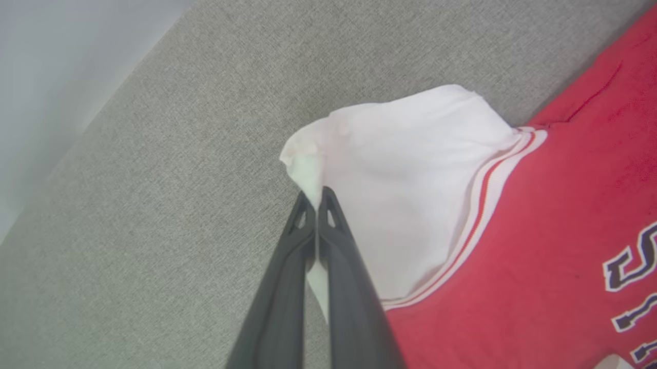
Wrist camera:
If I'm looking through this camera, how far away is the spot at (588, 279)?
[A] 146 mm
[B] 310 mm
[A]
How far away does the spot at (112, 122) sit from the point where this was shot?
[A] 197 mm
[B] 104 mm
[A]
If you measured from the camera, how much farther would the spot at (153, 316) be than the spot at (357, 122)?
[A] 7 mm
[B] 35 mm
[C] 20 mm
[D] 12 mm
[B]
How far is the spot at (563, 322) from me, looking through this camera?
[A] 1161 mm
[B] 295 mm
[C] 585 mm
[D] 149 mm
[D]
